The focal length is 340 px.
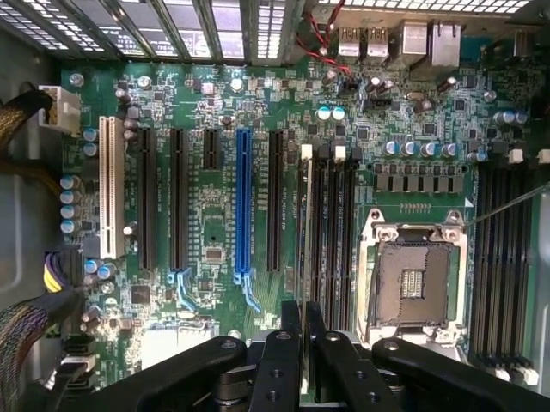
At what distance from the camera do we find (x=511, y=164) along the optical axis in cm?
21.3

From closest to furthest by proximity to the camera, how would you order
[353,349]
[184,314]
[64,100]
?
[353,349] < [64,100] < [184,314]

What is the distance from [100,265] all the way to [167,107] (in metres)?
0.11

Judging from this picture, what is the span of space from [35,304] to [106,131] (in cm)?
10.2

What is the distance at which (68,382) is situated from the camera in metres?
0.20

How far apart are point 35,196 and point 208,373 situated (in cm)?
17.1

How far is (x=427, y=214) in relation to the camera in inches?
9.01

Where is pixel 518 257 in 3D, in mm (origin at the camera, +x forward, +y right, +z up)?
(233, 170, -33)

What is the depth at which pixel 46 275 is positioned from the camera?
184 mm

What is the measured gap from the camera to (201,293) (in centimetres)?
22.4

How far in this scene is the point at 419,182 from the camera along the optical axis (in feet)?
0.73

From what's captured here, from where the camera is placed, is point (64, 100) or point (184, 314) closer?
point (64, 100)

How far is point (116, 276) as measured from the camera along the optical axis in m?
0.22

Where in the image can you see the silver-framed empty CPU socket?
(418, 279)

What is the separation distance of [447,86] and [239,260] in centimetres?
17.4

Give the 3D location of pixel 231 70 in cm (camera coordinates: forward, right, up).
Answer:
(21.6, -2.7, 8.9)

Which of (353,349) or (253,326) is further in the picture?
(253,326)

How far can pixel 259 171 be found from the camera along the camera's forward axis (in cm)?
22.1
